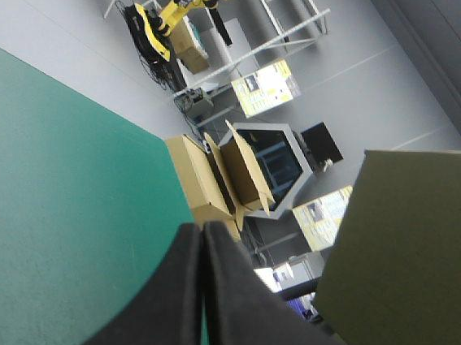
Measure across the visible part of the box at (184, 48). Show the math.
Real size ≈ 24.2 cm
Edges: (176, 53), (198, 41)
Size in pixels = √((198 − 176)² + (53 − 41)²) = 25 px
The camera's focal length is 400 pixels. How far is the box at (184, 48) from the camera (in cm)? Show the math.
Depth = focal length × real size / size in pixels = 400 × 24.2 / 25 = 387.2 cm
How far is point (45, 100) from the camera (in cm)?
60.1
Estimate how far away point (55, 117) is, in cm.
60.3
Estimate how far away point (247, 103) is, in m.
3.54
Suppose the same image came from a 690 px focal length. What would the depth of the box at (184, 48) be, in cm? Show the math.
Depth = focal length × real size / size in pixels = 690 × 24.2 / 25 = 667.9 cm
